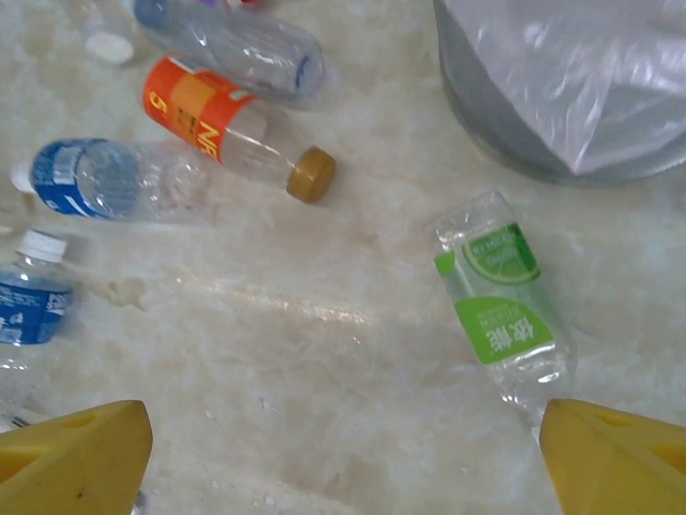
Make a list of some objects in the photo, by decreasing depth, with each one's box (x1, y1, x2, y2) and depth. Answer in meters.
- clear plastic bottle: [58, 0, 135, 65], 0.348 m
- clear plastic bottle: [0, 230, 72, 406], 0.340 m
- clear plastic bottle: [12, 139, 208, 222], 0.316 m
- clear plastic bottle: [134, 0, 325, 104], 0.315 m
- clear plastic bottle: [143, 56, 337, 203], 0.301 m
- gray trash bin: [434, 0, 686, 186], 0.270 m
- clear plastic bottle: [427, 192, 577, 436], 0.251 m
- clear plastic bag: [442, 0, 686, 175], 0.103 m

